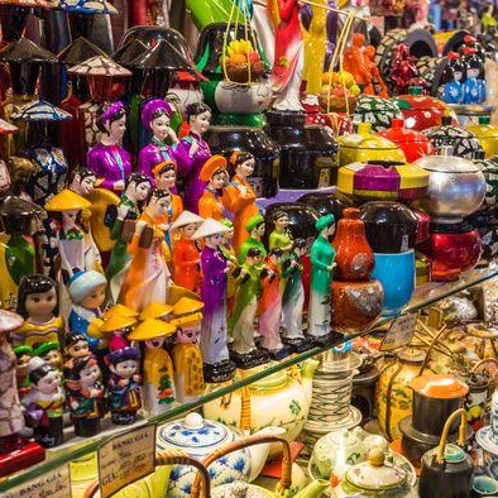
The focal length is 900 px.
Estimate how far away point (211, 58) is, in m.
0.958
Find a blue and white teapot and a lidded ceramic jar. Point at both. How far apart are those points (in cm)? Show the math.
Blue and white teapot: at (199, 449), depth ≈ 98.6 cm
Lidded ceramic jar: at (354, 278), depth ≈ 93.9 cm
Difference across the image ≈ 24.9 cm
Depth difference = 98.6 - 93.9 = 4.7 cm
Straight-line distance = √(difference across the image² + depth difference²) = √(24.9² + 4.7²) = 25.3 cm
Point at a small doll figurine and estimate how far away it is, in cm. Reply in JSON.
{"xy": [214, 301], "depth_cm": 81.2}
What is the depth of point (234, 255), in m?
0.829
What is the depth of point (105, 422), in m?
0.739
